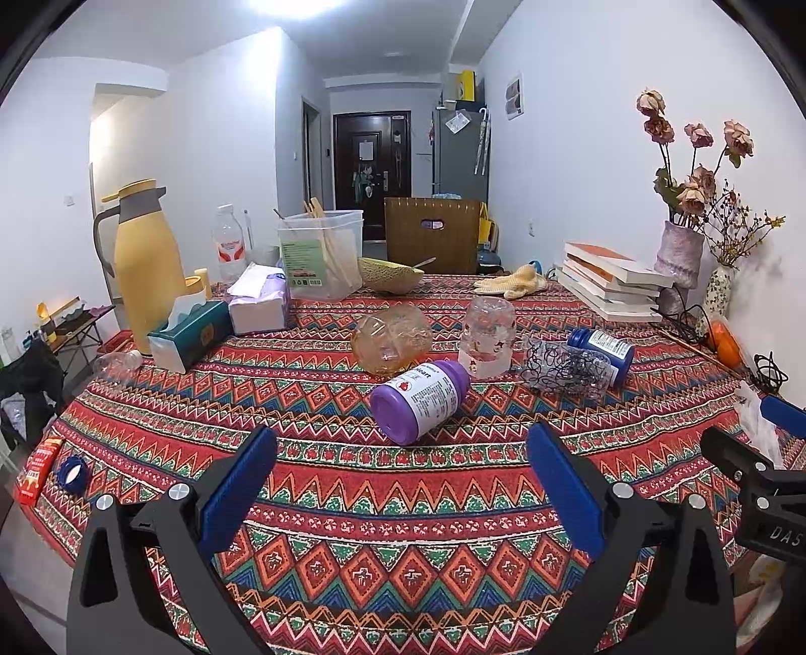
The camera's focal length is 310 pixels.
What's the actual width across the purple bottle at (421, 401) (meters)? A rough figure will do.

Roughly 0.06 meters.

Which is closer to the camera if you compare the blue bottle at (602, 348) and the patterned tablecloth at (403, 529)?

The patterned tablecloth.

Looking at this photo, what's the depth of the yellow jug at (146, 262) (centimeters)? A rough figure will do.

Roughly 38 centimeters.

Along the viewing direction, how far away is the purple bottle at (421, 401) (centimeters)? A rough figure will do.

Roughly 28 centimeters.

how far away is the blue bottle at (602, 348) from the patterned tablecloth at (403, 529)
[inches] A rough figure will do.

Roughly 13 inches.

